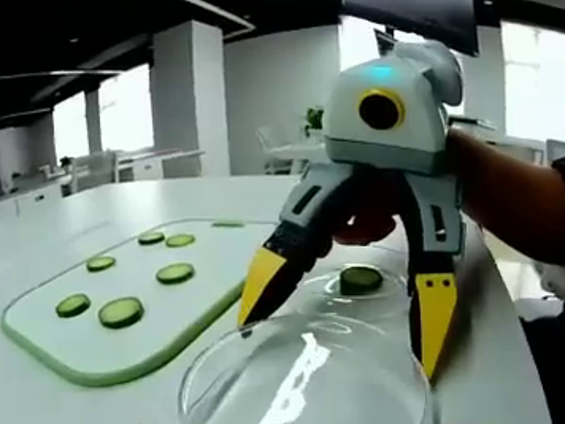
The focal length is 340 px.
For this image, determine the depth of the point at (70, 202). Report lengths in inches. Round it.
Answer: 34 inches
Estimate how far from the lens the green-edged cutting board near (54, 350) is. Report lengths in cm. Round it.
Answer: 16 centimeters
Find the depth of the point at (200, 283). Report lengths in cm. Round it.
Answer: 25 centimeters
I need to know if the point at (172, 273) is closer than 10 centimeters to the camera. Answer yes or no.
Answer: no
